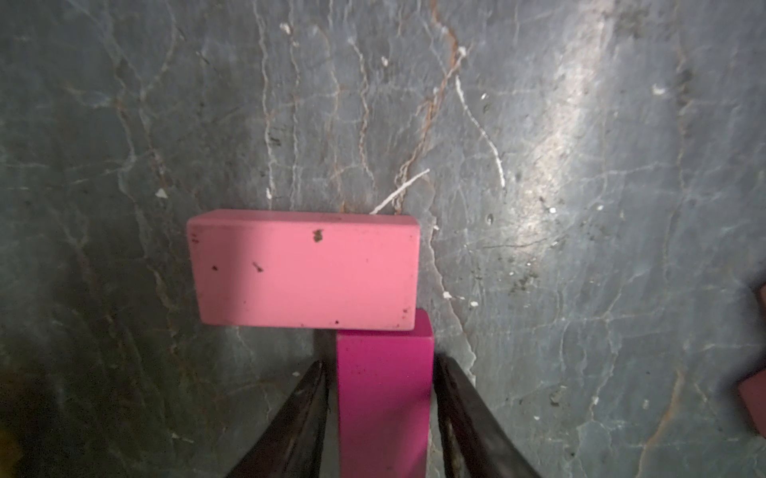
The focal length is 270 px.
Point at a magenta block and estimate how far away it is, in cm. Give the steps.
Position in the image: (383, 393)
Edges: (338, 396), (431, 393)
Size in the image = sqrt((431 - 338)**2 + (396 - 393)**2) = 93 px
Real size ~ 2.8 cm
Depth = focal length * real size / size in the image = 270 * 2.8 / 93 = 8.1 cm
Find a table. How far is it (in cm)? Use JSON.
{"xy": [581, 207], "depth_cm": 8.3}
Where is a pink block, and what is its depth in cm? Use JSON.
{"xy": [306, 269], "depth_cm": 7.1}
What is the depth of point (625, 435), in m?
0.102
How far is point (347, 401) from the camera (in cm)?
7.9
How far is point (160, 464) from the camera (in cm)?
10.5
